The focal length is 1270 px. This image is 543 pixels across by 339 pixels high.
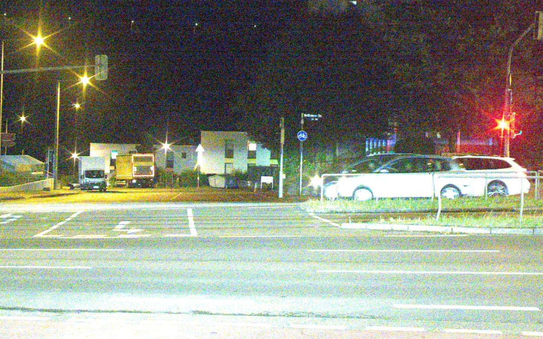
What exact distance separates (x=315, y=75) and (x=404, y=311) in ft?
150

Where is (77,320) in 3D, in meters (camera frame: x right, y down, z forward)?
(-1.85, 1.43, 12.07)

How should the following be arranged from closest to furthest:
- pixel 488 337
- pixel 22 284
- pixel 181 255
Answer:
pixel 488 337
pixel 22 284
pixel 181 255

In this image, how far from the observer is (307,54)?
59.0m

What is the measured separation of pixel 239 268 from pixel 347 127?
41.8 m

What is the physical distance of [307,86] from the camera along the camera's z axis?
58.9 m

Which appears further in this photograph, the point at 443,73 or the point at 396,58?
the point at 396,58

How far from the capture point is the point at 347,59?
5803 cm

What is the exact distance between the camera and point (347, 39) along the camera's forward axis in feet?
193

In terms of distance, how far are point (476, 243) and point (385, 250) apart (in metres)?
2.13

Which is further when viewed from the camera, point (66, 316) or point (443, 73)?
point (443, 73)

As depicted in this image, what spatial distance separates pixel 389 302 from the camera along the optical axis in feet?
45.8

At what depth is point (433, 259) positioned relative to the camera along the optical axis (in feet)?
62.2

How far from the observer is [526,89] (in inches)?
2044

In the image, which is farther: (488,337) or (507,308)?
(507,308)

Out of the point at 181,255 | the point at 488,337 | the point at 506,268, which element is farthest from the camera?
the point at 181,255

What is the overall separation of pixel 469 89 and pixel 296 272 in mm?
35217

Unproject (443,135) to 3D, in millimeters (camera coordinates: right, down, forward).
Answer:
(8578, -1689, 63404)

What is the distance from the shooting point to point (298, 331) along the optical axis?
11.6 m

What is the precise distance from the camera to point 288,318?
12.5 meters

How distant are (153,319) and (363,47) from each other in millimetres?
48107

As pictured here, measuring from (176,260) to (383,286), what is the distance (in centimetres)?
433

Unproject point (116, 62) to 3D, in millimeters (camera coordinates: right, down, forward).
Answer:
(-6431, -4419, 52744)
